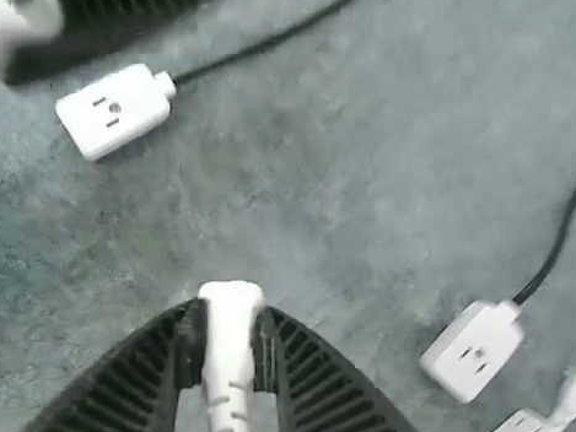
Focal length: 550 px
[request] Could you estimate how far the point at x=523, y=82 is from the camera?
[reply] 33.1 cm
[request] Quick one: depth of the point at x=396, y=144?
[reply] 31.3 cm
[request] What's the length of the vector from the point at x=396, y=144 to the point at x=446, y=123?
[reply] 3.3 cm
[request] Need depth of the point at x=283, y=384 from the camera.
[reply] 10.2 cm
